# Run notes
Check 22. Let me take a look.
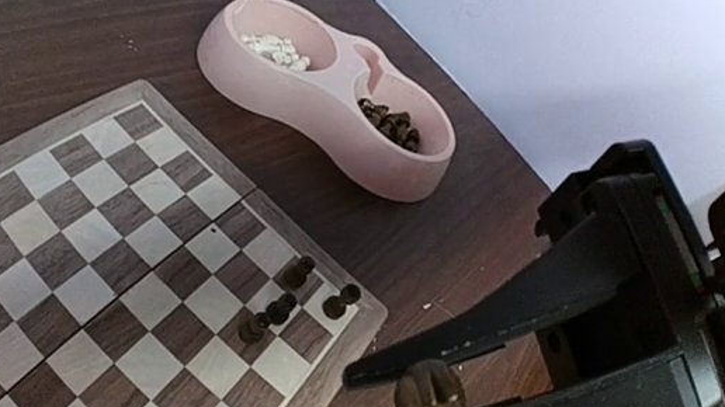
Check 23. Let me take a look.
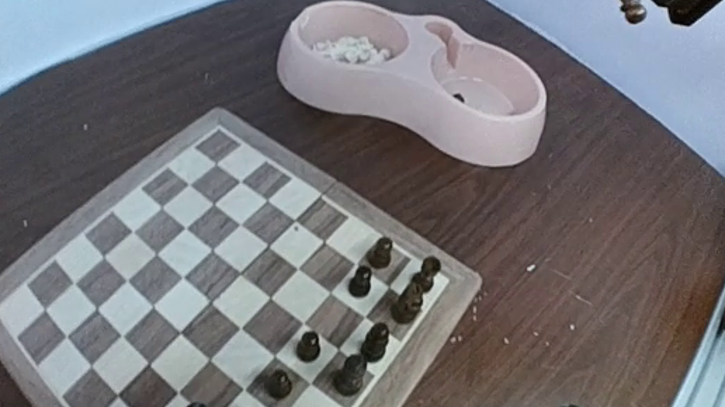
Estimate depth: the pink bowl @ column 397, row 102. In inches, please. 18.5 inches from the camera.
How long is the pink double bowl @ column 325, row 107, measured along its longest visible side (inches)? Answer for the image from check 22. It measures roughly 11.3 inches.
